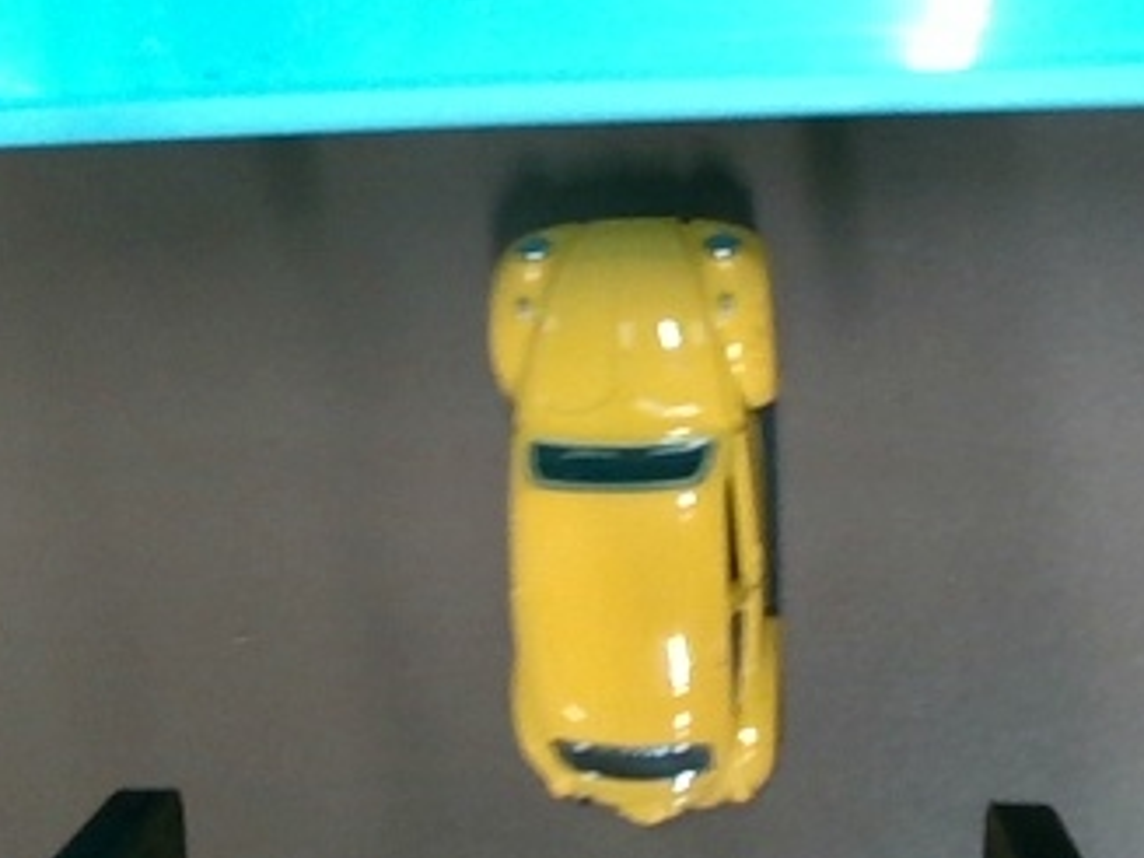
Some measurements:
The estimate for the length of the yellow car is 10 cm.
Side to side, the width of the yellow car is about 4 cm.
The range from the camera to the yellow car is 22 cm.
